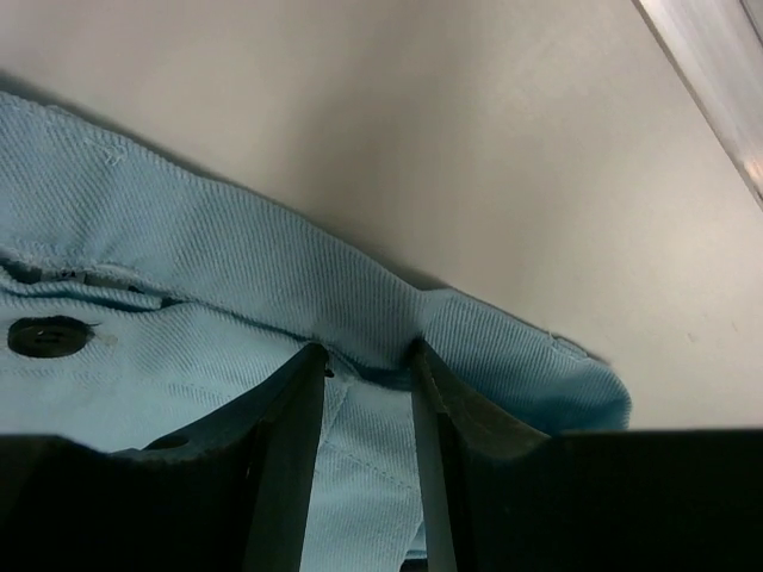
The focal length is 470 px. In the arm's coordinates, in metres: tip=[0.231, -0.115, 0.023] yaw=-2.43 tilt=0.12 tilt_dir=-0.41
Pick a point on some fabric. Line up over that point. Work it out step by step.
Fabric: pixel (242, 283)
Spot straight below the gripper: (367, 350)
Gap right in the image ≈ -0.033 m
Gap up in the image ≈ 0.031 m
Image right, in the arm's axes = (cos(yaw), sin(yaw)) = (cos(-2.43), sin(-2.43)) = (-0.757, -0.653)
Image up, in the arm's axes = (-sin(yaw), cos(yaw)) = (0.653, -0.757)
Move = gap right * image right + gap up * image up = -0.033 * (-0.757, -0.653) + 0.031 * (0.653, -0.757) = (0.045, -0.002) m
Goal = tip + move = (0.231, -0.115) + (0.045, -0.002) = (0.276, -0.117) m
Length of the move = sqrt(0.045^2 + (-0.002)^2) = 0.045 m
Lined up to begin with (within 0.02 m)? 0.045 >= 0.02, so no
